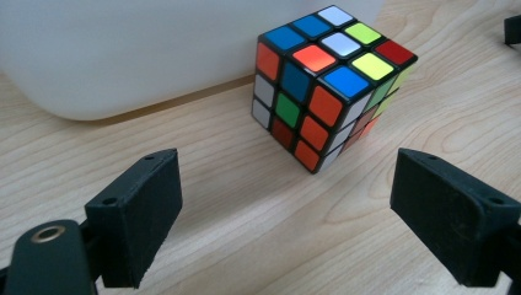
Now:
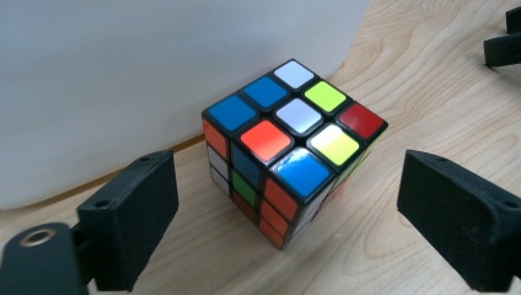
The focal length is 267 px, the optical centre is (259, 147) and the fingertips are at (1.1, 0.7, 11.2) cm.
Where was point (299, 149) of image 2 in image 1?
[341, 67]
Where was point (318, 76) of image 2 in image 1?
[356, 19]
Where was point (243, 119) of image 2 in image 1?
[294, 43]
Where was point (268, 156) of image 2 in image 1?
[316, 69]
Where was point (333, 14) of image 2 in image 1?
out of view
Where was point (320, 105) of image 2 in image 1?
[358, 38]
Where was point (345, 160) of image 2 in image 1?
[382, 77]
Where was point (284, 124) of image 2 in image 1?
[329, 49]
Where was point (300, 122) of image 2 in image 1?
[342, 49]
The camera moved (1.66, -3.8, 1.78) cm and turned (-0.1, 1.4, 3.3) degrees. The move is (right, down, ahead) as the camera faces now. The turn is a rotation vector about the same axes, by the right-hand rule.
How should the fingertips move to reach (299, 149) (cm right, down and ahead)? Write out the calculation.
Same point in image 1: (341, 67)
Lens distortion: small
With the camera's turn undone = (341, 67) rotated by (0.1, -1.4, -3.3) degrees = (329, 63)
Shift in y = 63 − 149 = -86 px
Pixels from centre = 63 − 147 = -84 px
Depth = (focal length × move down − pixels from centre × move ahead) / shift = (267 × (-3.8) − (-84) × 1.78) / (-86) = (-1014.6 − (-149.52)) / (-86) = -865.08 / (-86) = 10.1 cm
Right of the camera = (x − centre x) × depth / focal length = (299 − 259) × 10.1 / 267 = 1.5 cm
Down from the camera = (y − centre y) × depth / focal length = (149 − 147) × 10.1 / 267 = 0.1 cm
From the fingertips = (right, down, depth) − fingertips = (1.5, 0.1, 10.1) − (1.1, 0.7, 11.2) = (0.4, -0.6, -1.1) cm
Would closing now pinch that exact spot? yes
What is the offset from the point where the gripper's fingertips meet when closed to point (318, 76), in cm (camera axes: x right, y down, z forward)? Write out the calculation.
Same point in image 1: (356, 19)
Lens distortion: small
With the camera's turn undone = (356, 19) rotated by (0.1, -1.4, -3.3) degrees = (341, 14)
Shift in y = 14 − 76 = -62 px
Pixels from centre = 14 − 147 = -133 px
Depth = (focal length × move down − pixels from centre × move ahead) / shift = (267 × (-3.8) − (-133) × 1.78) / (-62) = (-1014.6 − (-236.74)) / (-62) = -777.86 / (-62) = 12.5 cm
Right of the camera = (x − centre x) × depth / focal length = (318 − 259) × 12.5 / 267 = 2.8 cm
Down from the camera = (y − centre y) × depth / focal length = (76 − 147) × 12.5 / 267 = -3.3 cm
From the fingertips = (right, down, depth) − fingertips = (2.8, -3.3, 12.5) − (1.1, 0.7, 11.2) = (1.7, -4.0, 1.3) cm
Would closing now pinch that exact spot? no
